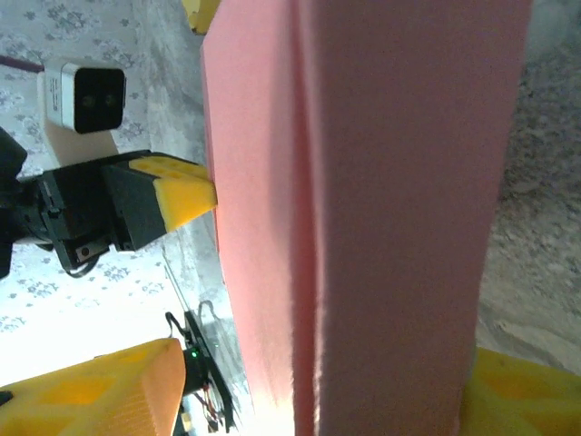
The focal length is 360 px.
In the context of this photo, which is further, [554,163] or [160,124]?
[160,124]

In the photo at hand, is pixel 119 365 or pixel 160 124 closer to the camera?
pixel 119 365

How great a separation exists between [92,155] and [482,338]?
0.259m

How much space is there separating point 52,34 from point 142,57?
13.9cm

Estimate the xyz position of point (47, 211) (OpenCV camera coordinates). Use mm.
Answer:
(-155, -5, 222)

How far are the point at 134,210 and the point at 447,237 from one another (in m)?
0.217

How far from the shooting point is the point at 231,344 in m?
0.378

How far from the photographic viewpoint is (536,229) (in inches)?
3.42

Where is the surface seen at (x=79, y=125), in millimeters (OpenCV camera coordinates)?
(-135, -59, 223)

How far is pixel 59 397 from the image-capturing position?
66mm

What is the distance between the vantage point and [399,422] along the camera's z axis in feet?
0.208

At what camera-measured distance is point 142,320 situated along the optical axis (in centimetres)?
79.7

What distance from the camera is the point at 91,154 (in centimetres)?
24.9

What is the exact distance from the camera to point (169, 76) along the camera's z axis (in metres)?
0.415

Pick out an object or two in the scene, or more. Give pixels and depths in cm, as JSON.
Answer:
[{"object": "pink box", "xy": [363, 183], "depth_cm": 5.0}]

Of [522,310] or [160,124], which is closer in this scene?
[522,310]

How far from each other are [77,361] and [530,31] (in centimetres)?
91.7

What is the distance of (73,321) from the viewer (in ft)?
2.363
